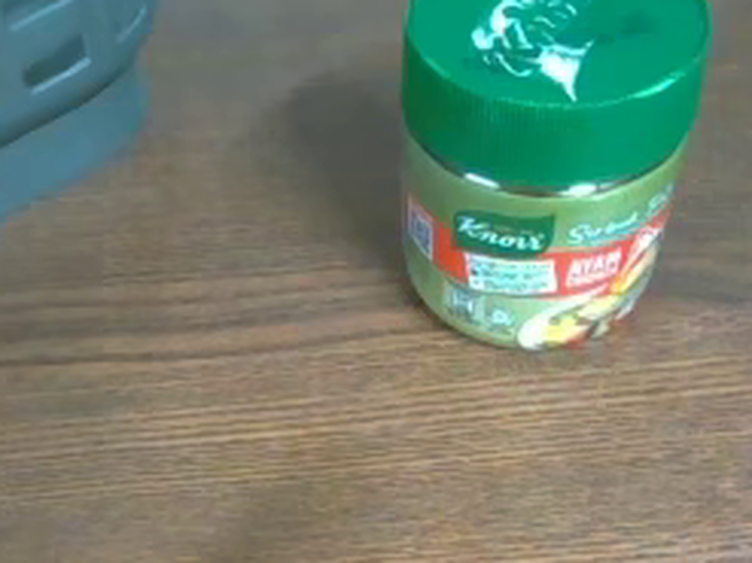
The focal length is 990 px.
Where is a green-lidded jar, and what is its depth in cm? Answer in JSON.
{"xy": [558, 25], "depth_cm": 21.6}
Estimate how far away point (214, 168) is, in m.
0.322
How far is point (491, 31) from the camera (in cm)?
21.6
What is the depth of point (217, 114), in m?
0.340
